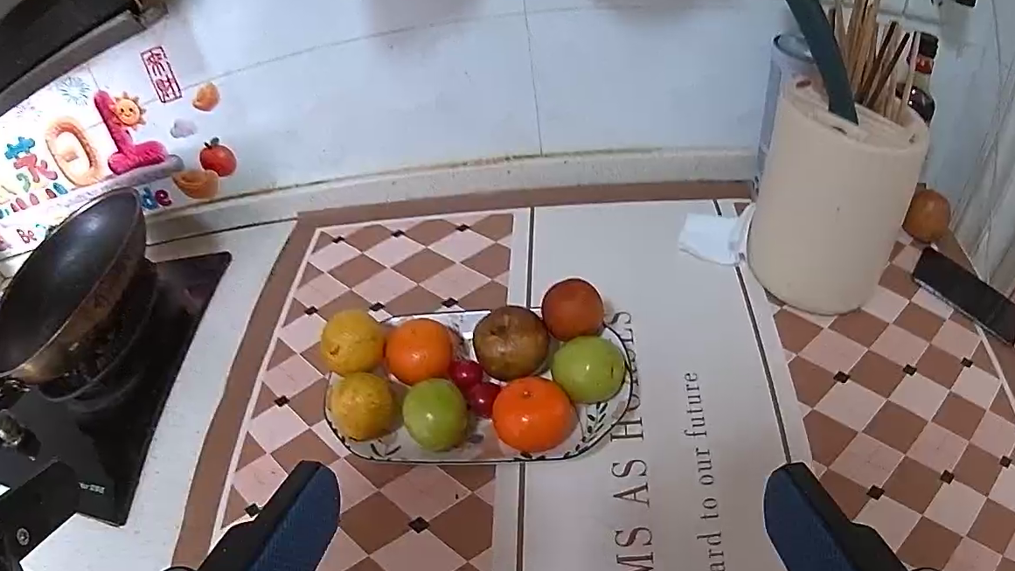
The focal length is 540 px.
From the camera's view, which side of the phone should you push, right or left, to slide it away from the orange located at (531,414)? Left.
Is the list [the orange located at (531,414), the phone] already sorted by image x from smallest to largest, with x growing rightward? Yes.
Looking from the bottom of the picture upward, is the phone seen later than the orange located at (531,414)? Yes.
